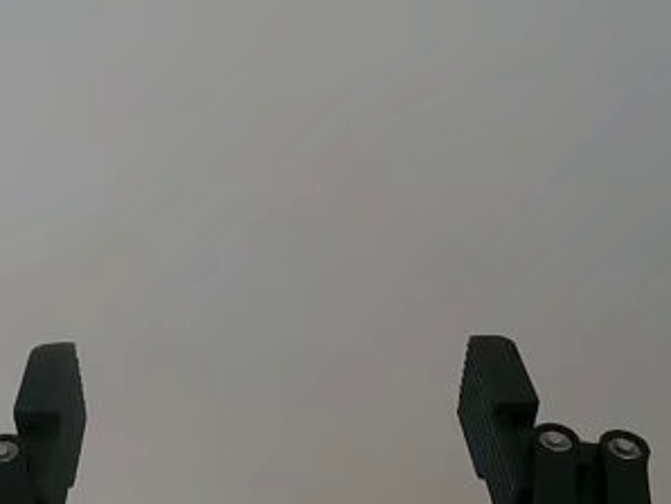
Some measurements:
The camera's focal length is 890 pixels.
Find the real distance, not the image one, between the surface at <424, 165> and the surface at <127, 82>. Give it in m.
0.128 metres.
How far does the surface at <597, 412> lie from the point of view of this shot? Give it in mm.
415 millimetres.
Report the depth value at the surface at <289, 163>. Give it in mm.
372 millimetres.
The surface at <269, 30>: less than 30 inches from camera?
Yes.
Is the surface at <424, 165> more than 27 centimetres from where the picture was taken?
Yes.
